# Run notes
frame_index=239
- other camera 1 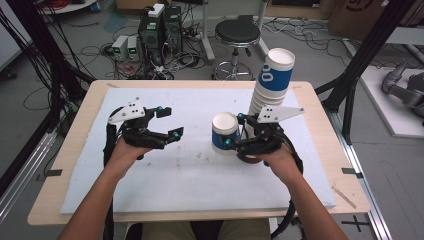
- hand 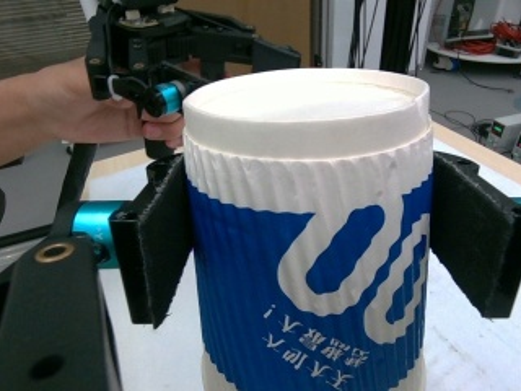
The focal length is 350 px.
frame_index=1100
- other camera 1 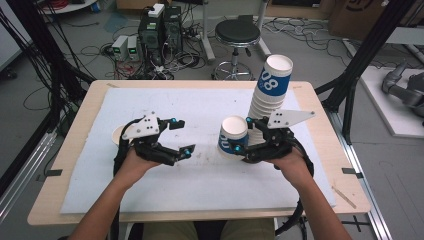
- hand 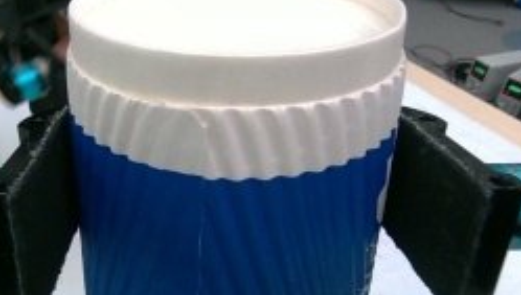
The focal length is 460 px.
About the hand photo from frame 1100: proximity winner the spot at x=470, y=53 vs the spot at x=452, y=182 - The spot at x=452, y=182.
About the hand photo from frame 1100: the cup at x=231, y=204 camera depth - 70 millimeters.
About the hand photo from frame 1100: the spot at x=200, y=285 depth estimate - 76 millimeters.
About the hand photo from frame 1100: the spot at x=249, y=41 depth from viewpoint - 68 millimeters.
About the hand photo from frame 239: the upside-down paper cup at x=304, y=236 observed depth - 71 millimeters.
